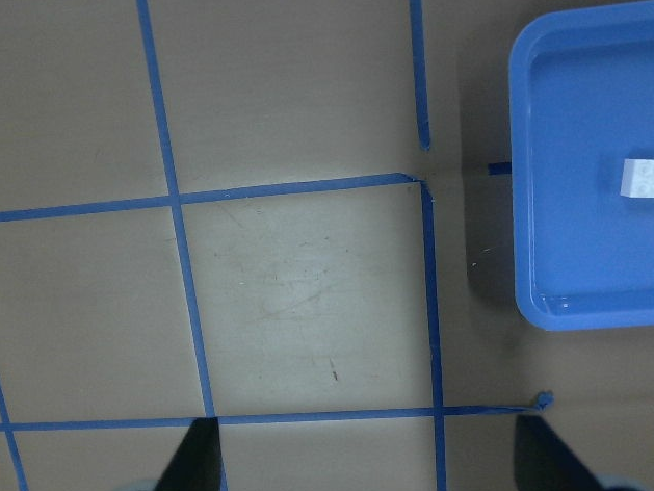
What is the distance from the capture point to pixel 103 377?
1.722 ft

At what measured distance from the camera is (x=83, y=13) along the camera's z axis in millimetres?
442

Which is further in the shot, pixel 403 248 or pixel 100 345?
pixel 100 345

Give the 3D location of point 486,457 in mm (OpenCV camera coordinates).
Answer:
(165, 220, 497)

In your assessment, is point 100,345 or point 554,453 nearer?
point 554,453

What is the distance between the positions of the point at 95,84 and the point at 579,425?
578 millimetres

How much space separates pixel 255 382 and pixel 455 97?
0.344 meters

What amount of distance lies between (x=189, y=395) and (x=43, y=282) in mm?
194

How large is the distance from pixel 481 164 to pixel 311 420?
1.023 ft

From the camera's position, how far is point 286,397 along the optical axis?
507 millimetres

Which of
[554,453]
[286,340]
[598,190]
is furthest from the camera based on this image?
[286,340]

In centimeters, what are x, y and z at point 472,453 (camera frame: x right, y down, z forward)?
(15.1, 21.6, 49.8)

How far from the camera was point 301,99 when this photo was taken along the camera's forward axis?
438 millimetres

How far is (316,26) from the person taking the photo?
423 millimetres

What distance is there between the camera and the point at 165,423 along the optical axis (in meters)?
0.530

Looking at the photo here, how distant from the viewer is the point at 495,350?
0.471 metres

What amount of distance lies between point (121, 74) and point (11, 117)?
0.122 meters

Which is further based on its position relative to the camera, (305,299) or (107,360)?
(107,360)

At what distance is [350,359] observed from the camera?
0.490 meters

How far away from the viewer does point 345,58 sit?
0.427 meters

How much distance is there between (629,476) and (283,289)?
403 mm

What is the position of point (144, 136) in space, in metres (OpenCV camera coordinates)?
(-0.175, -0.104, 0.462)

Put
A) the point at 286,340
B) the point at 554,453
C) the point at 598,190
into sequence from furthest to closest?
the point at 286,340 > the point at 598,190 > the point at 554,453
